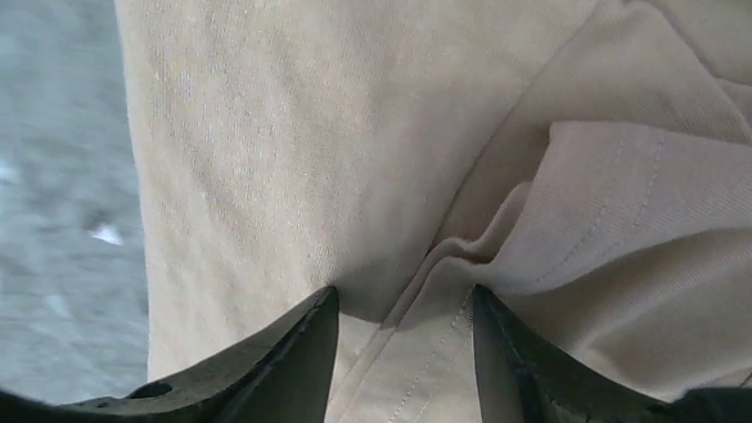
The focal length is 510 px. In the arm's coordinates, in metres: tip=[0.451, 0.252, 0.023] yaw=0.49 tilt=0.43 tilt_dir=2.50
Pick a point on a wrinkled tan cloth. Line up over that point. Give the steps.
Wrinkled tan cloth: pixel (567, 120)
Going straight down, the gripper lands at: (405, 293)
Gap right in the image: about 0.041 m
Gap up in the image: about 0.053 m
Image right, in the arm's axes = (cos(yaw), sin(yaw)) = (cos(0.49), sin(0.49)) = (0.882, 0.471)
Image up, in the arm's axes = (-sin(yaw), cos(yaw)) = (-0.471, 0.882)
Move = gap right * image right + gap up * image up = 0.041 * (0.882, 0.471) + 0.053 * (-0.471, 0.882) = (0.011, 0.066) m
New position = tip + move = (0.451, 0.252) + (0.011, 0.066) = (0.462, 0.318) m
Length of the move = sqrt(0.011^2 + 0.066^2) = 0.067 m
Lined up to begin with (within 0.02 m)? 0.067 >= 0.02, so no
